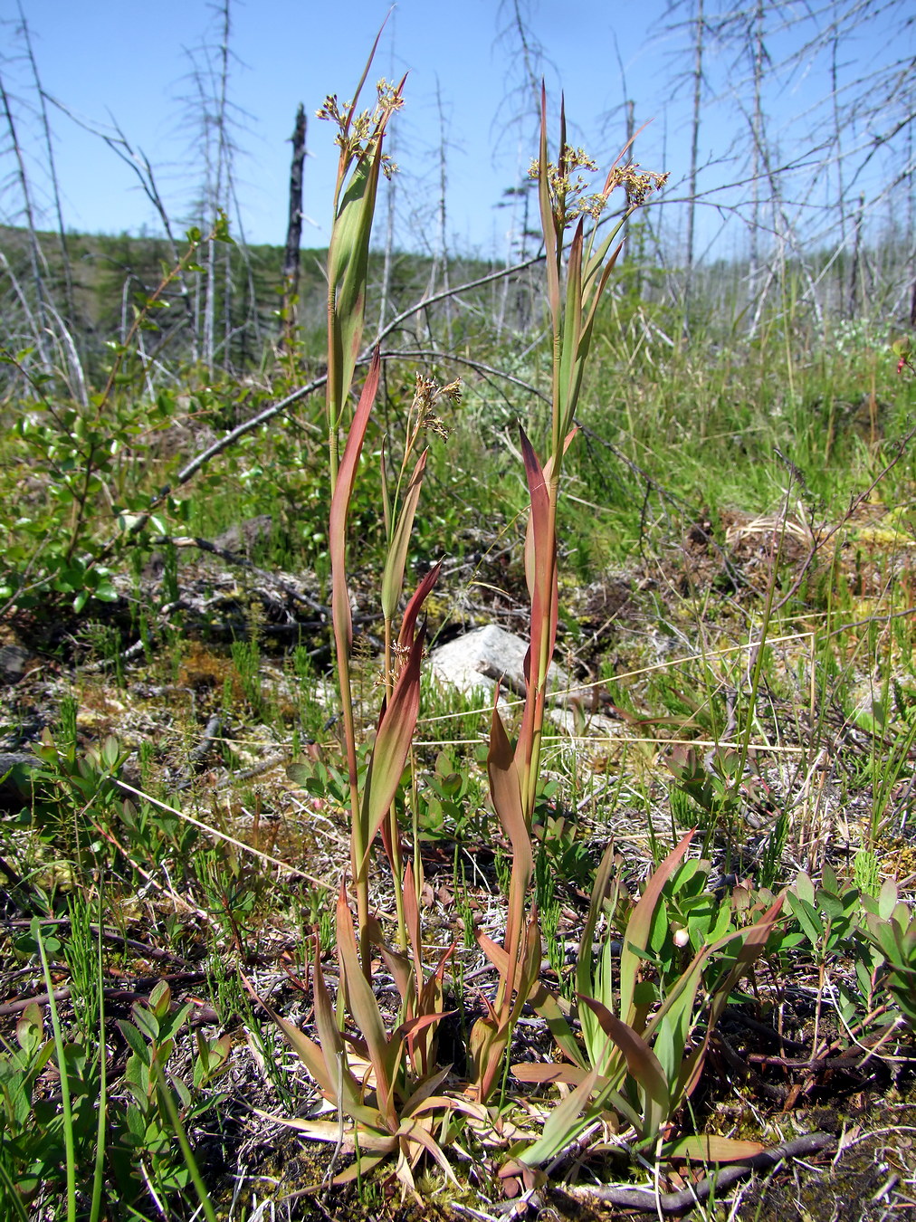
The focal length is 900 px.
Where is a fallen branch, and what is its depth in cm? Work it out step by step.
Pixel: (709, 1182)
Edges: (574, 1194), (835, 1140)
Size in pixels = √((835 - 574)² + (1194 - 1140)²) = 267 px
True size ≈ 9.1 cm
Distance from the camera = focal length × true size / size in pixels = 900 × 9.1 / 267 = 30.7 cm
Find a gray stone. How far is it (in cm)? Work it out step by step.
Pixel: (496, 665)
Edges: (433, 650), (586, 691)
Size in pixels = √((586 - 433)² + (691 - 650)²) = 158 px
True size ≈ 12.1 cm
Distance from the camera = focal length × true size / size in pixels = 900 × 12.1 / 158 = 68.9 cm
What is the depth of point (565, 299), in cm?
27.8
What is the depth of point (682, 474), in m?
0.966
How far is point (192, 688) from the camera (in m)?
0.651
